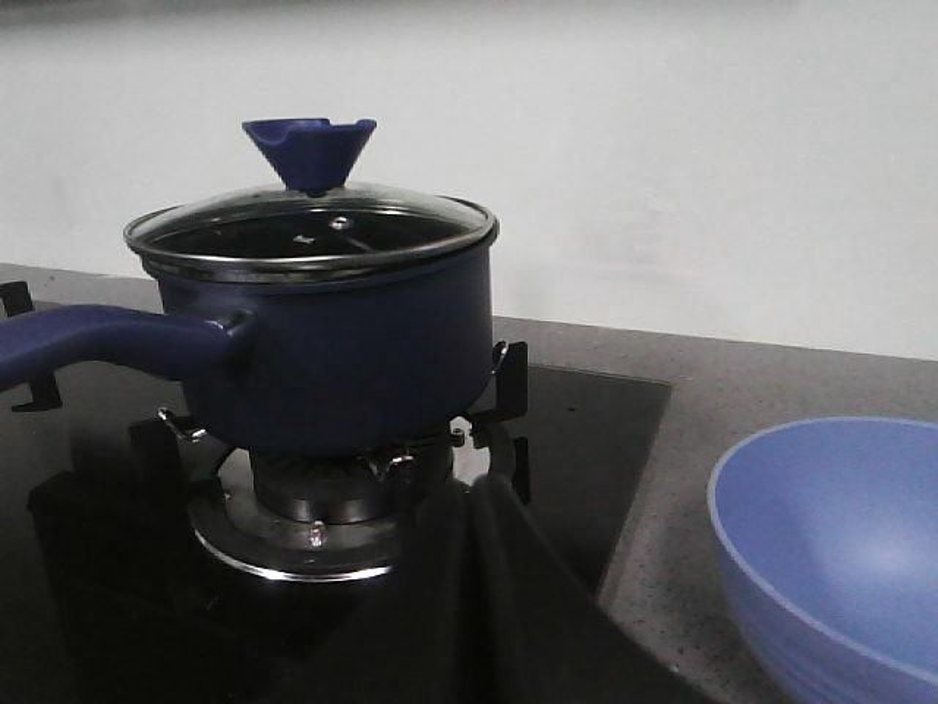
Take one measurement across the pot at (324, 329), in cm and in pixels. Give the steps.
Physical size ≈ 14.6 cm
Opposite edges: (242, 447), (253, 123)
Size in the image = √((253 - 242)² + (447 - 123)²) = 324 px
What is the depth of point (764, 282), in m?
0.56
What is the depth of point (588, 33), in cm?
54.4
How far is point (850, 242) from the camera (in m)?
0.53
